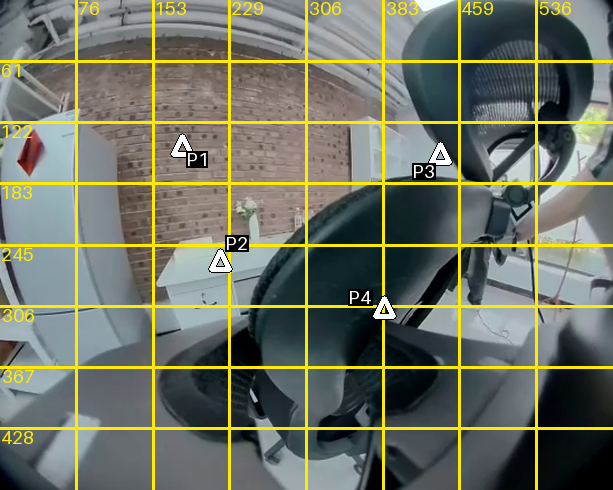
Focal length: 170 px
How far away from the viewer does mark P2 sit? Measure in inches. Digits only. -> 35.0
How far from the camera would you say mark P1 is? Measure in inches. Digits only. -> 36.8
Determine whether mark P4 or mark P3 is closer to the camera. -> mark P4
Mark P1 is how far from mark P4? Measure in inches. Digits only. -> 57.9
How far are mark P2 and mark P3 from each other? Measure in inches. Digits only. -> 118.4
